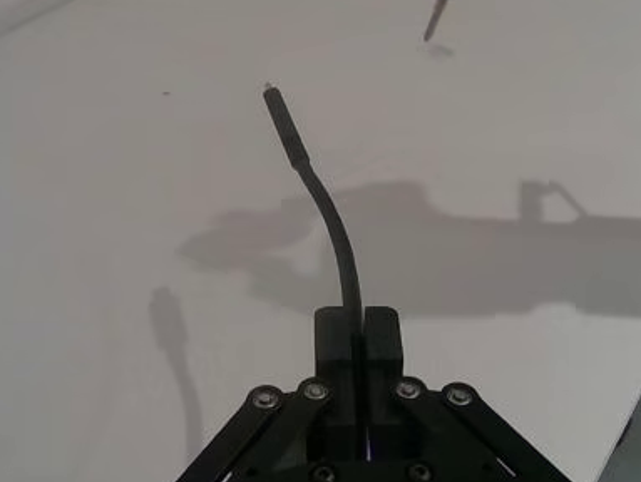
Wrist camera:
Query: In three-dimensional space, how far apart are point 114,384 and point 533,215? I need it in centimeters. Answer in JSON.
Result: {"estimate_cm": 23.9}
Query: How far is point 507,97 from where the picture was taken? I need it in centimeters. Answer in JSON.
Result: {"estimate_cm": 45.3}
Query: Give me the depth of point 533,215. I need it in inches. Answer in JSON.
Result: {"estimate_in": 14.5}
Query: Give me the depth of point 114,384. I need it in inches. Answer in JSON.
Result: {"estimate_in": 12.2}
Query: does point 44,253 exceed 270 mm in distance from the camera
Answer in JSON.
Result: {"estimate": true}
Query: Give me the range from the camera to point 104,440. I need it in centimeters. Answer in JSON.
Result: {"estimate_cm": 28.9}
